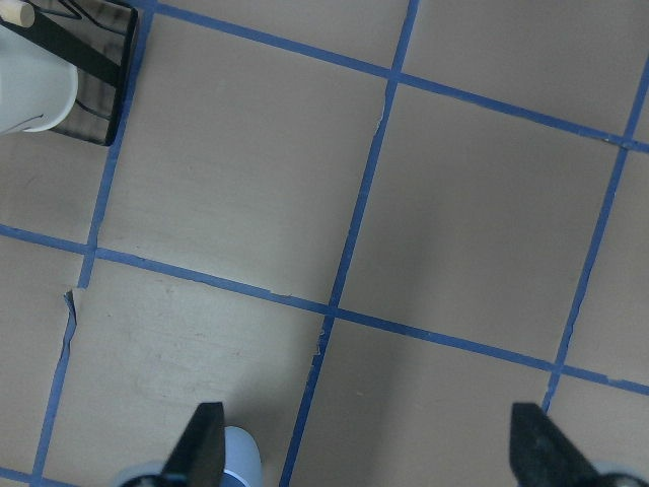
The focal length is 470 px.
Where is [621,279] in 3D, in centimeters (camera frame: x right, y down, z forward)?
(30.2, 3.5, 48.3)

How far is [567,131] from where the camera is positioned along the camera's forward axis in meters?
0.470

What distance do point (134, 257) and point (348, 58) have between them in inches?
11.18

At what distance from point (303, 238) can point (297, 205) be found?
0.034 m

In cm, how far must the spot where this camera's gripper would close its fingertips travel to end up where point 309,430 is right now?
34.5

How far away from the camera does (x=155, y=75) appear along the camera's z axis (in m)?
0.448

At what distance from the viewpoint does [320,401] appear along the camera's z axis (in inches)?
18.75

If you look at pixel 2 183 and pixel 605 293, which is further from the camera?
pixel 605 293

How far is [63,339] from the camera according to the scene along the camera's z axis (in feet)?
1.510

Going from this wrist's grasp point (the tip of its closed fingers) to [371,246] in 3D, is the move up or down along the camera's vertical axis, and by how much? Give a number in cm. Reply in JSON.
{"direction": "up", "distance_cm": 5.7}

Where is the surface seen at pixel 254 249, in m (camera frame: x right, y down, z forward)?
(-0.072, 0.004, 0.463)

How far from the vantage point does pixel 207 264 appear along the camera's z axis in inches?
18.20

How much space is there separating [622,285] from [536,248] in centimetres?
9.9

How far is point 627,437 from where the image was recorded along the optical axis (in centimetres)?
49.4

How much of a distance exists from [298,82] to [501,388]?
1.210ft

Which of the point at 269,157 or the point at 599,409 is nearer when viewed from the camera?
the point at 269,157

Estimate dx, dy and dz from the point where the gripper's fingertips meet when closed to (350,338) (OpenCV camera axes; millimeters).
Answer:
(11, 36, 313)

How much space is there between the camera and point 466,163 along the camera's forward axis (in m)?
0.468

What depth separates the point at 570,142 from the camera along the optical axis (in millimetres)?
471

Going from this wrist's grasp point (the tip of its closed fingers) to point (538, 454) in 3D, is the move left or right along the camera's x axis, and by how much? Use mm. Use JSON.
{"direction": "right", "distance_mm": 44}

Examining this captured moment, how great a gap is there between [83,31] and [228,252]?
0.243 meters

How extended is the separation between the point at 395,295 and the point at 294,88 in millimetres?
227

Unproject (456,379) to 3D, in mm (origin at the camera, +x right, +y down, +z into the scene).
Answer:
(132, 138, 481)

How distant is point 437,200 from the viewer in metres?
0.469

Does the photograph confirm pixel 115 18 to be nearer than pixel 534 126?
Yes
